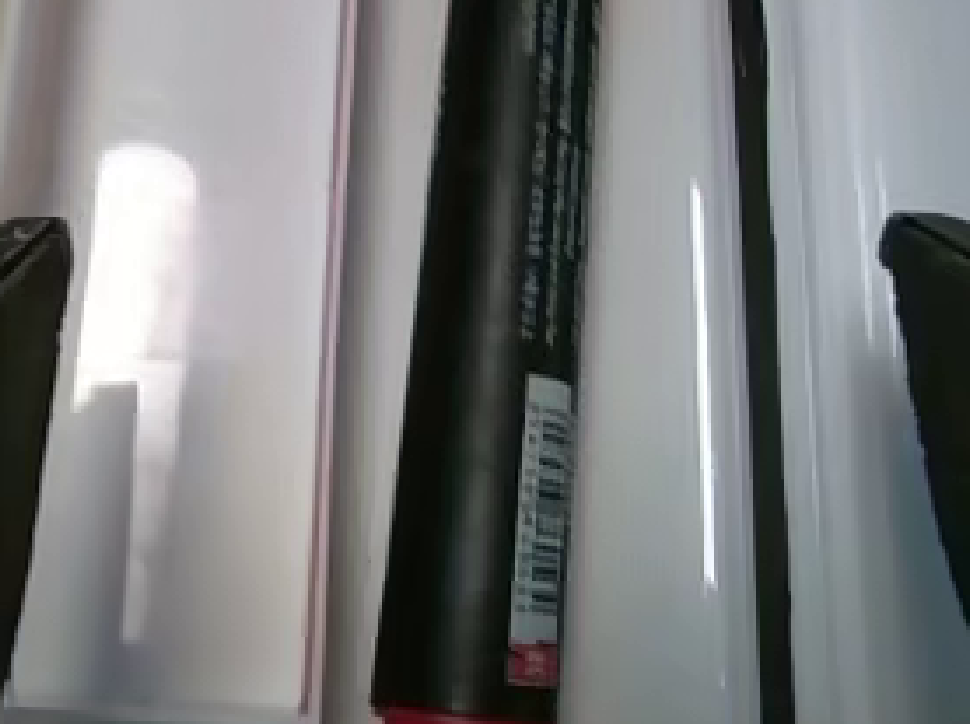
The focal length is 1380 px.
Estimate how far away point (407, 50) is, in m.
0.17
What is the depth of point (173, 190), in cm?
16.0
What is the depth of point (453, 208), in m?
0.15
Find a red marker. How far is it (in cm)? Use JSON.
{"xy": [502, 229], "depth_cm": 14.7}
